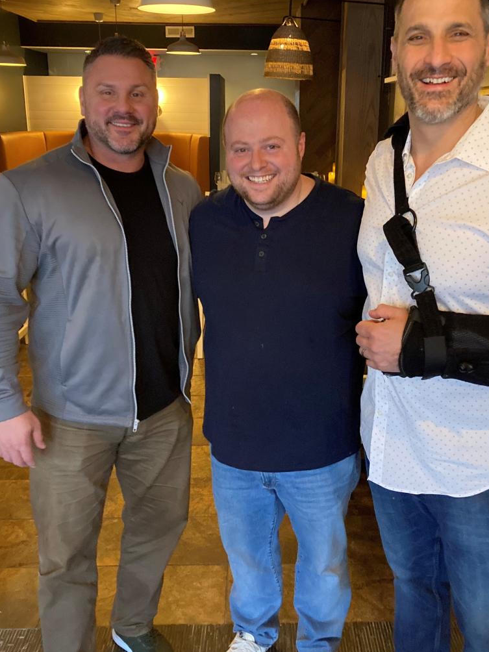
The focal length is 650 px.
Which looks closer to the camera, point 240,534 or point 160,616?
point 240,534

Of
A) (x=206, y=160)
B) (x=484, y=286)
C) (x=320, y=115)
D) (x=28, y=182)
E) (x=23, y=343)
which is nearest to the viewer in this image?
(x=484, y=286)

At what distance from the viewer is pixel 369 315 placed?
137 cm

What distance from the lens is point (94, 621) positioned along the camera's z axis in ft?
6.24

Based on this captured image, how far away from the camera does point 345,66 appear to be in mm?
5211

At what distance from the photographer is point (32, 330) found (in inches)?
69.9

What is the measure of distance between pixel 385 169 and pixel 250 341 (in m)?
0.54

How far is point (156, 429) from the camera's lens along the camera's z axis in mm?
1893

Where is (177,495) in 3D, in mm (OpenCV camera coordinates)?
(-203, 517, 2000)

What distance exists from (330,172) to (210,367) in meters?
5.24

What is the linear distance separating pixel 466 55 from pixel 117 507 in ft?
8.05

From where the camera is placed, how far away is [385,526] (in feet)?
5.29

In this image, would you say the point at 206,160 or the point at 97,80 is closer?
the point at 97,80

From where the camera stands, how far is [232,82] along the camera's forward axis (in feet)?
40.2

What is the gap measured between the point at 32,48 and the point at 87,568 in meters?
11.5

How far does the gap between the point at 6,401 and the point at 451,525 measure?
1.13 meters

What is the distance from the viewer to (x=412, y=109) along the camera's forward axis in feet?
4.42

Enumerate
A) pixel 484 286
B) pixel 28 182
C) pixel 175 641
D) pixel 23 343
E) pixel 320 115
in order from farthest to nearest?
pixel 320 115
pixel 23 343
pixel 175 641
pixel 28 182
pixel 484 286

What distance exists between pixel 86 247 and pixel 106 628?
4.45 ft

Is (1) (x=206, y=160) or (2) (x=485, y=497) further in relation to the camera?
(1) (x=206, y=160)

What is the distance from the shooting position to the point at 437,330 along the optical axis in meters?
1.25

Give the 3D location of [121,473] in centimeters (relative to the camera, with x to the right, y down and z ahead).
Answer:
(-37, 44, 197)

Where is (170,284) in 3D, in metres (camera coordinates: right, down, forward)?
(-0.20, -0.12, 1.80)
